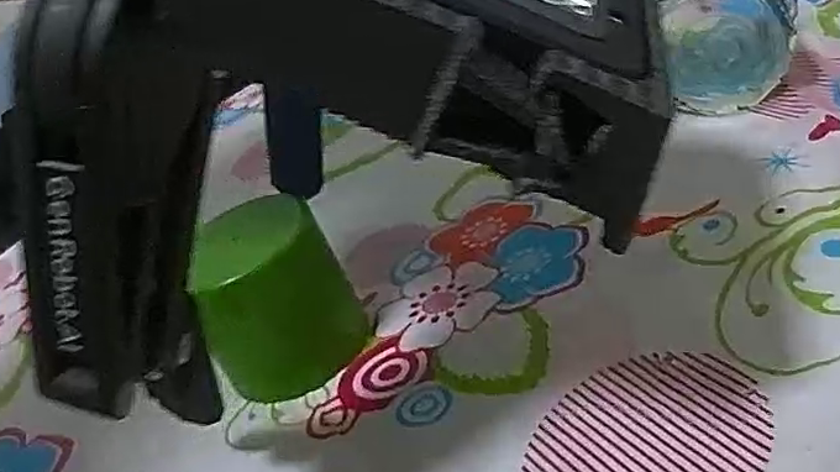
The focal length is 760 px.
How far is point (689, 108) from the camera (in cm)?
28.7
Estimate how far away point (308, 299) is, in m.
0.22
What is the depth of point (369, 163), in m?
0.35
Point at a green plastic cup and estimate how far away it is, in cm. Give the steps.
Position in the image: (287, 321)
Edges: (222, 215), (318, 387)
Size in pixels = √((318 − 222)² + (387 − 215)²) = 197 px
Actual size ≈ 6.2 cm
Depth = focal length × actual size / size in pixels = 760 × 6.2 / 197 = 23.9 cm
